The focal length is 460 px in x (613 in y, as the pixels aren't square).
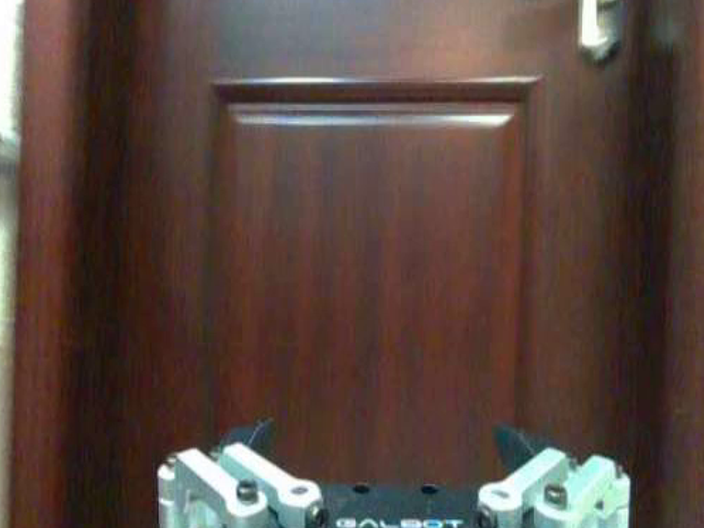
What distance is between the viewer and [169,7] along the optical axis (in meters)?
0.63

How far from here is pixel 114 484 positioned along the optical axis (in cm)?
60.8

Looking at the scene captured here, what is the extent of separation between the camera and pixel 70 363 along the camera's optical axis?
0.55m

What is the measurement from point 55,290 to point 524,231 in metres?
0.55

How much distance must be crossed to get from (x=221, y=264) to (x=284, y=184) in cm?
11.3

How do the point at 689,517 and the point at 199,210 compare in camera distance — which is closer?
the point at 689,517

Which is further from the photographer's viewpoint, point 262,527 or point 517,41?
point 517,41

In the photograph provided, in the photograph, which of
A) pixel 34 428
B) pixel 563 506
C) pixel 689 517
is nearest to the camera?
pixel 563 506

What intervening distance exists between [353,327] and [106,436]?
33.5cm

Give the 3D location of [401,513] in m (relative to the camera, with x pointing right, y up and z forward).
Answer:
(0.014, -0.053, 0.129)

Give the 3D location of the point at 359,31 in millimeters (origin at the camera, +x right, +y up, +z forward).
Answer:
(10, 220, 592)

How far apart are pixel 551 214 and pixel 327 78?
303 mm

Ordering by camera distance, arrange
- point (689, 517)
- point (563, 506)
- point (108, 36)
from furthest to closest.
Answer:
point (108, 36), point (689, 517), point (563, 506)

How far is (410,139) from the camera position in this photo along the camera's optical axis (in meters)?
0.58

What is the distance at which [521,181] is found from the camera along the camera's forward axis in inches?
21.84

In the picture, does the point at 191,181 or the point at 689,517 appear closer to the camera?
the point at 689,517

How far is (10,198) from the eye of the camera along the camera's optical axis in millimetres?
551

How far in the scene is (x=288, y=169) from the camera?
1.973 ft

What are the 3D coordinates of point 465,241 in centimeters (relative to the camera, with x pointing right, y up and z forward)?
(13.9, 2.1, 56.4)

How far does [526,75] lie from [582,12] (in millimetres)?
84

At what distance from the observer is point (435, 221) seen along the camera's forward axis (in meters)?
0.57

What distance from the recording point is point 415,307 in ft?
1.88

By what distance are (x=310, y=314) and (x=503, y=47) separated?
0.34 meters
